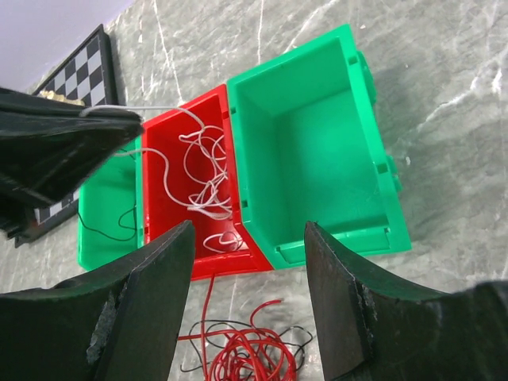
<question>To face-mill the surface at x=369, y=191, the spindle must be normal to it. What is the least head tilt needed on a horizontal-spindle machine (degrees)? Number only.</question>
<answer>89</answer>
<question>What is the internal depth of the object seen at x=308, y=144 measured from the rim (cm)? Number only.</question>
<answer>7.7</answer>
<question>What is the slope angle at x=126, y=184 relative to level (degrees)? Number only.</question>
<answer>86</answer>
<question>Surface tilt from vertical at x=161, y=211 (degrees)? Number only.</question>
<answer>4</answer>
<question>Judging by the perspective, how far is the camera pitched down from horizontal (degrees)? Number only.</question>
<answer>57</answer>
